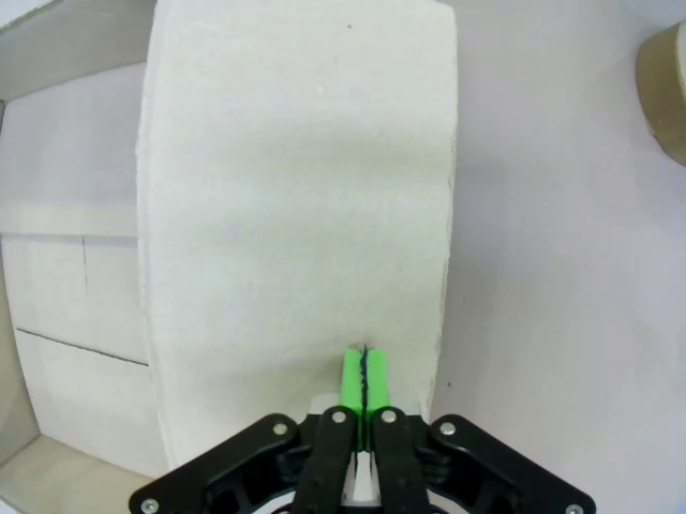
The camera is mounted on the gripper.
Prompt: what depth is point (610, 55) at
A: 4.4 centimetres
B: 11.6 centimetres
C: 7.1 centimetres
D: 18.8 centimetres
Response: D

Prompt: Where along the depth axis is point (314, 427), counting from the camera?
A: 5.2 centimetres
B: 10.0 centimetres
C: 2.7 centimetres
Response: B

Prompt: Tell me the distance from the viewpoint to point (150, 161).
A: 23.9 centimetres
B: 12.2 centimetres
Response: B

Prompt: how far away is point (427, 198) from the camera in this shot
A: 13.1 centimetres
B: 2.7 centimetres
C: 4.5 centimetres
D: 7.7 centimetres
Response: A

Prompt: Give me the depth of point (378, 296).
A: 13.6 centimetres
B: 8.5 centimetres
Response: A

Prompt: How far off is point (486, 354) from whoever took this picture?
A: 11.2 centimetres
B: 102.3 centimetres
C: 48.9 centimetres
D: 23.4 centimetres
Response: D

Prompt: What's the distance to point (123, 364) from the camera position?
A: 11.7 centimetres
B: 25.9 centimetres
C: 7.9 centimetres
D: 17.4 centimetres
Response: B

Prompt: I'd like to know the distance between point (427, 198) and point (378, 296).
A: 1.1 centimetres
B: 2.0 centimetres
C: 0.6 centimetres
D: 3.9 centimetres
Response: D

